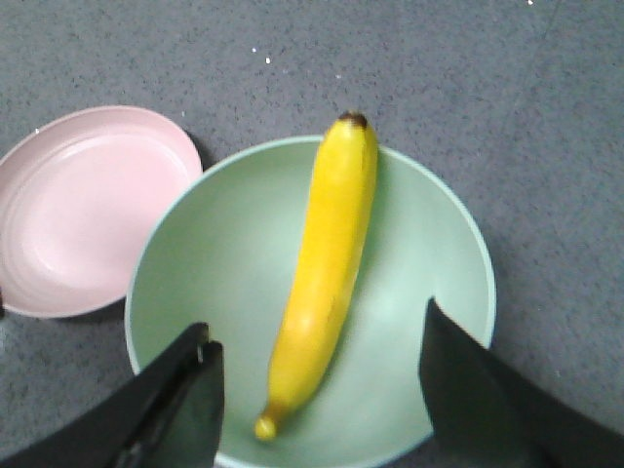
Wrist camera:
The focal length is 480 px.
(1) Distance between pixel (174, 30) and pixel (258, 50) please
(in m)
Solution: 0.101 m
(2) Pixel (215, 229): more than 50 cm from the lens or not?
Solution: no
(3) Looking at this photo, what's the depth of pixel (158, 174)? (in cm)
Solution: 41.8 cm
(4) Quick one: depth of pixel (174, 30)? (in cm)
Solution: 51.0 cm
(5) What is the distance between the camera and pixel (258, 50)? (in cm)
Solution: 48.3 cm
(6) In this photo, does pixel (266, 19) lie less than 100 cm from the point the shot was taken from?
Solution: yes
